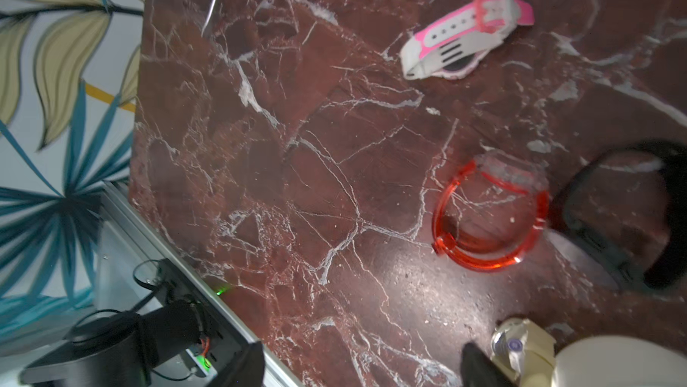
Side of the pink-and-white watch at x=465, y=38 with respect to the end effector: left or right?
Right, no doubt.
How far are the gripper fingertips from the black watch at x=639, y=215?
I'd put it at 17.8 cm.
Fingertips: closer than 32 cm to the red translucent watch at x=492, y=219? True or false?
True
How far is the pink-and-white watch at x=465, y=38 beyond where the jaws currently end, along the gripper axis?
Something like 12.3 cm.
